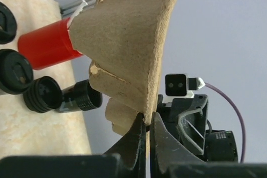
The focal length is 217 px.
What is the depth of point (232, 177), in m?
0.032
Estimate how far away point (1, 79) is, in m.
0.386
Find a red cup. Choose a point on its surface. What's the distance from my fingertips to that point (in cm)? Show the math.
Where the fingertips would meet: at (148, 118), depth ≈ 14.9 cm
Red cup: at (45, 44), depth ≈ 55.7 cm
Forward = object depth - fingertip depth = 55.7 - 14.9 = 40.8 cm
Right of the fingertips ≈ -26.6 cm
Down from the fingertips ≈ -13.5 cm
Total distance = sqrt(forward^2 + right^2 + down^2) = sqrt(40.8^2 + (-26.6)^2 + (-13.5)^2) = 50.5 cm
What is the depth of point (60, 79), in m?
0.716
